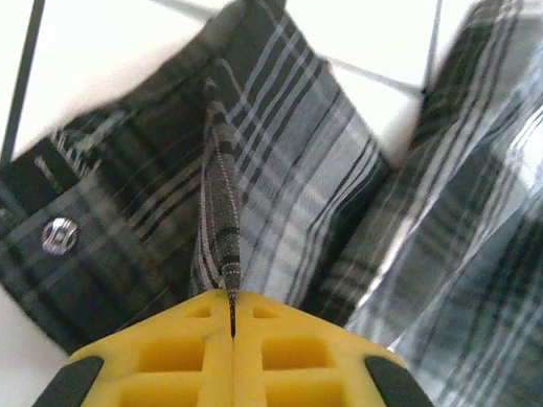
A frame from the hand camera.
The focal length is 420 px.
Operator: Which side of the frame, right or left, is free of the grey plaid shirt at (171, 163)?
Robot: right
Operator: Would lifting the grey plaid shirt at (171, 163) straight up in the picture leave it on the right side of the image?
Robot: no
